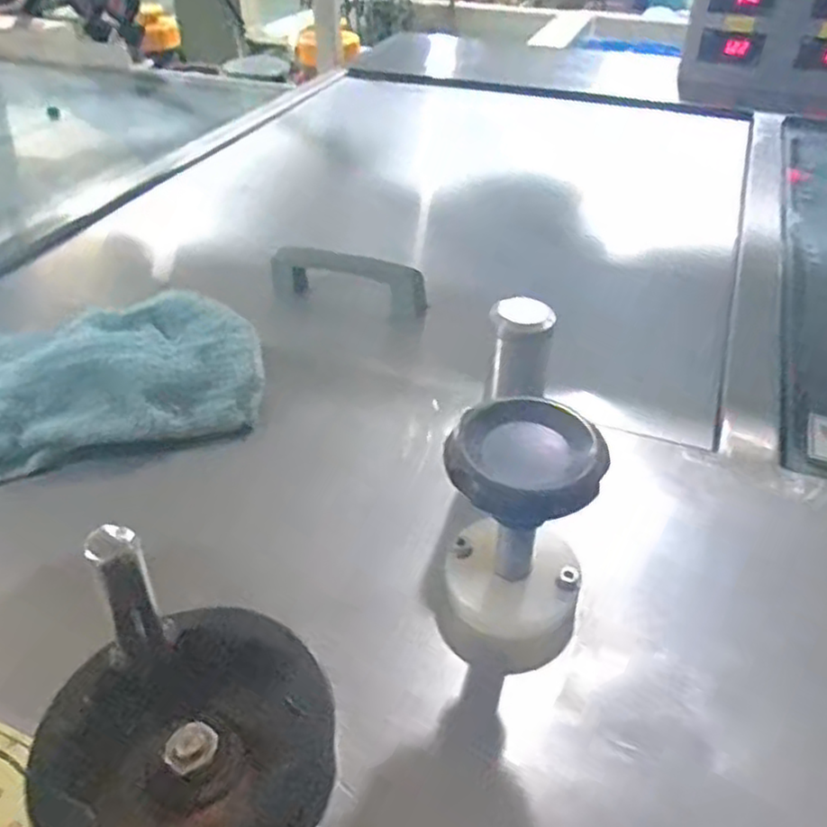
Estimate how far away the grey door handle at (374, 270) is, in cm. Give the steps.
Opposite edges: (270, 268), (427, 299)
Actual size ≈ 14.6 cm
Apparent size = √((427 - 270)² + (299 - 268)²) = 160 px
Focal length ≈ 710 px
Depth = focal length · actual size / apparent size = 710 · 14.6 / 160 = 64.8 cm
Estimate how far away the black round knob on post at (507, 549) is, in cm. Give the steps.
Opposite edges: (539, 398), (480, 665)
Actual size ≈ 13.7 cm
Apparent size = √((539 - 480)² + (665 - 398)²) = 273 px
Depth = focal length · actual size / apparent size = 710 · 13.7 / 273 = 35.6 cm
